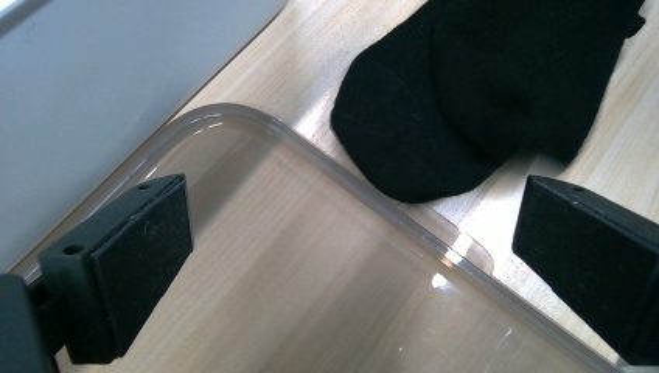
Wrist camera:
Looking at this photo, is the surface at (362, 80) farther from the camera than the surface at (375, 300)? Yes or no?

Yes.

need distance the surface at (223, 294) to the surface at (341, 339)
I need it in inches.

About 1.9 inches.

How far is the surface at (230, 353) away from the surface at (449, 22) in inches?

About 7.1 inches.

What is the depth value of the surface at (230, 353) in inches?

About 4.8 inches.

